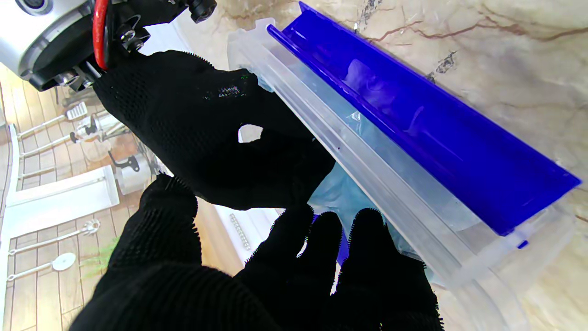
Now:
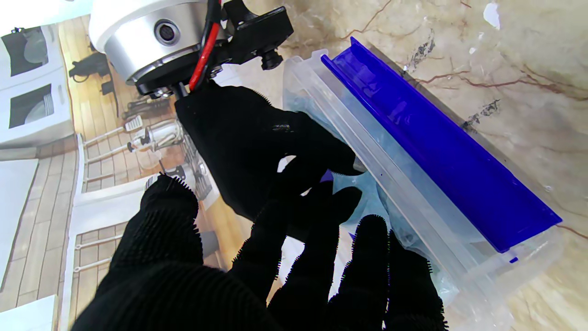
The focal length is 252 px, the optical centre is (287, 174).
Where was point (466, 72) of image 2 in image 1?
[420, 22]
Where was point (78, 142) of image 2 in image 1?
[11, 134]
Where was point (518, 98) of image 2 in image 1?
[476, 46]
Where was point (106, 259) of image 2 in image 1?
[47, 263]
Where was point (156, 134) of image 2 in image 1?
[104, 122]
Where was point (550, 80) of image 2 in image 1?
[511, 19]
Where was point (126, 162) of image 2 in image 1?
[69, 154]
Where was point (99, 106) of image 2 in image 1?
[35, 93]
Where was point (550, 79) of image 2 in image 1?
[511, 19]
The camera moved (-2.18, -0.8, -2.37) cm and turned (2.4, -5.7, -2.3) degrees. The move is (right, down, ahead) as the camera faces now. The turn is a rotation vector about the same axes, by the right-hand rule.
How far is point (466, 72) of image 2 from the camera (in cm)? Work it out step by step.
Match in image 1: (420, 22)
Lens distortion: small
Corrected for the turn = (420, 22) rotated by (-2.4, 5.7, 2.3) degrees = (456, 33)
Disparity in y = 33 − 72 = -39 px
Pixels from centre = 33 − 174 = -141 px
Depth = (focal length × move down − pixels from centre × move ahead) / disparity = (252 × (-0.8) − (-141) × (-2.37)) / (-39) = (-201.6 − 334.17) / (-39) = -535.77 / (-39) = 13.7 cm
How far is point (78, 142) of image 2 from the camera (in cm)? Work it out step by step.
Match in image 1: (11, 134)
Lens distortion: too large to triangulate
Estimated depth ≈ 63.3 cm
